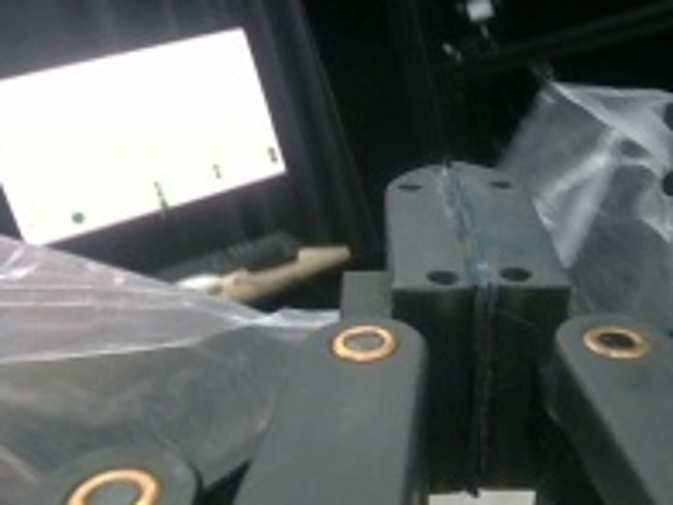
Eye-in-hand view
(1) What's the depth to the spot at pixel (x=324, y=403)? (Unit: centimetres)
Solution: About 6.9 cm.
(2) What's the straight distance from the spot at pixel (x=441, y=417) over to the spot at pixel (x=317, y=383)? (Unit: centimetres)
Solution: About 2.6 cm.
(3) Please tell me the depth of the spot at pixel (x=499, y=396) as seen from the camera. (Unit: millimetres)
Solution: About 91 mm.
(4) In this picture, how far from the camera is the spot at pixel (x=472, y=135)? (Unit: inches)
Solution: About 57.4 in.
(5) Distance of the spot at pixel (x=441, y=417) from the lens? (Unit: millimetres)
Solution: About 92 mm.
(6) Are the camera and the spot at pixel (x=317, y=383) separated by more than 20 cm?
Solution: No.
